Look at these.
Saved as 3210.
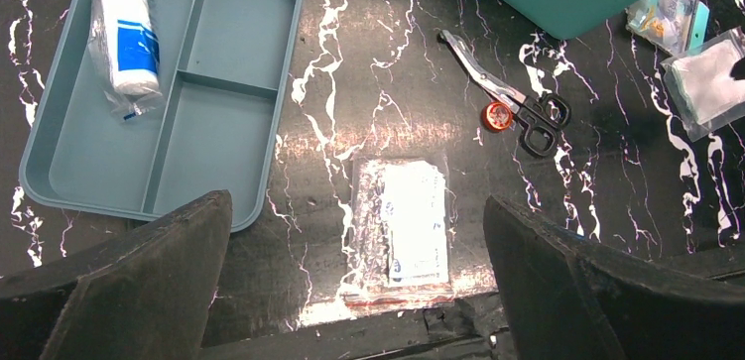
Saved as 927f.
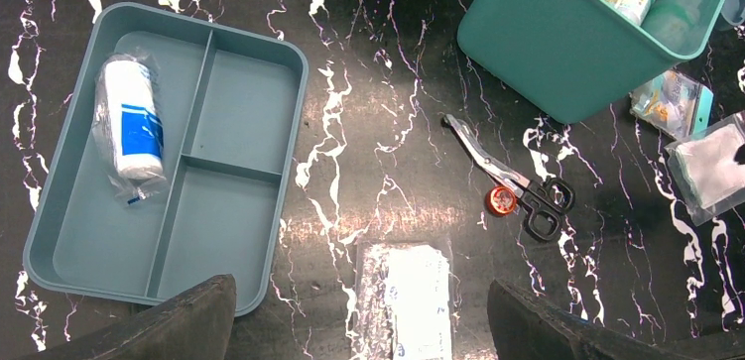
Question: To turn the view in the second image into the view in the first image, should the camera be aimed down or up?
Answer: down

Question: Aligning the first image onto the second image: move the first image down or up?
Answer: down

